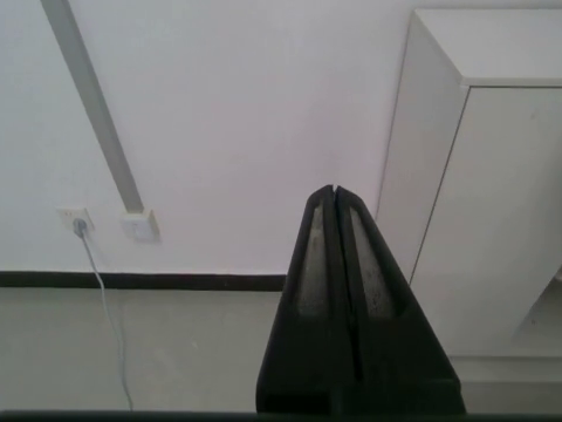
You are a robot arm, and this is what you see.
ok so point [203, 307] and the cabinet at pixel [515, 176], which one is further away from the camera in this shot
Use a full sentence.
=> Measured from the camera, the farther of point [203, 307] and the cabinet at pixel [515, 176] is point [203, 307].
Please report the distance between the lens and point [67, 380]. I need it in cm. Tell me briefly.
=> Point [67, 380] has a depth from the camera of 95.0 cm.
What's the distance to point [144, 95] from the camera position, in cm? Tell me briefly.
=> The camera sees point [144, 95] at a depth of 71.5 cm.
